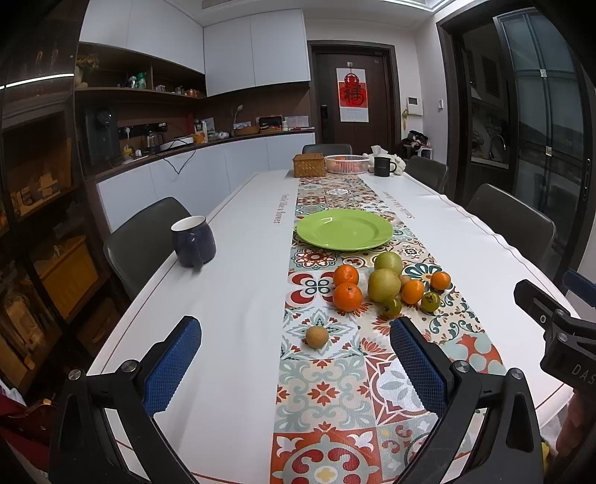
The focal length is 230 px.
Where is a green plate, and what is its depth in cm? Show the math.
Location: (336, 229)
Opposite edges: (296, 226), (392, 233)
Apparent span = √((392 - 296)² + (233 - 226)²) = 96 px
Real span ≈ 21.6 cm
Depth = focal length · real span / apparent span = 230 · 21.6 / 96 = 51.8 cm
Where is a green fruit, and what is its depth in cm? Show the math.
Location: (383, 283)
Opposite edges: (384, 268), (384, 301)
Apparent span = 301 - 268 = 33 px
Real span ≈ 4.5 cm
Depth = focal length · real span / apparent span = 230 · 4.5 / 33 = 31.4 cm
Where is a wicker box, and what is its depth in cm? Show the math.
Location: (307, 164)
Opposite edges: (293, 165), (324, 164)
Apparent span = √((324 - 293)² + (165 - 164)²) = 31 px
Real span ≈ 15.3 cm
Depth = focal length · real span / apparent span = 230 · 15.3 / 31 = 113.5 cm
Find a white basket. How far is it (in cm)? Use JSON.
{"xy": [336, 164], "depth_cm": 110.0}
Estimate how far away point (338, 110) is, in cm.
216.9
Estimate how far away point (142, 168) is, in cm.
92.4
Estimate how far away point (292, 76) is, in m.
1.634
